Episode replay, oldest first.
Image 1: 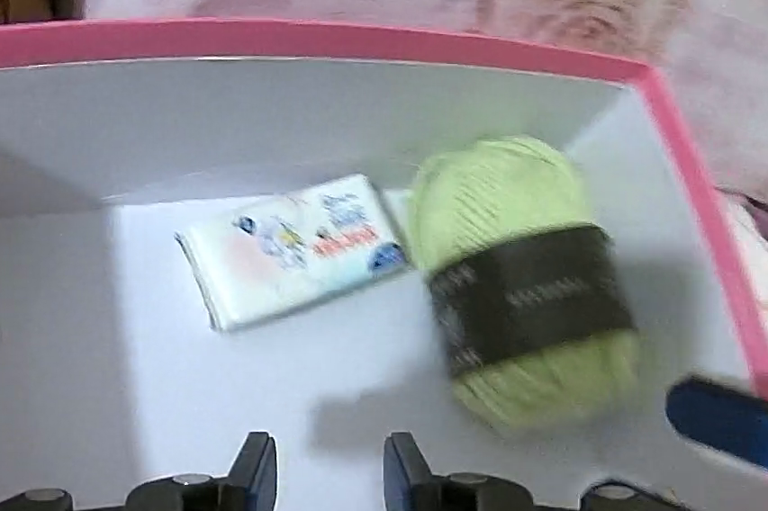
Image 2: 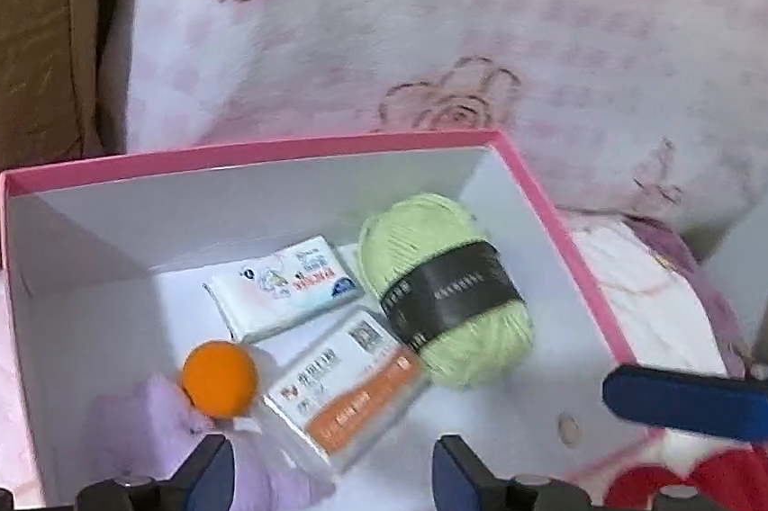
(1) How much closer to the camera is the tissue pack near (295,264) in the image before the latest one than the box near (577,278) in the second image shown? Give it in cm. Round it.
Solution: 10
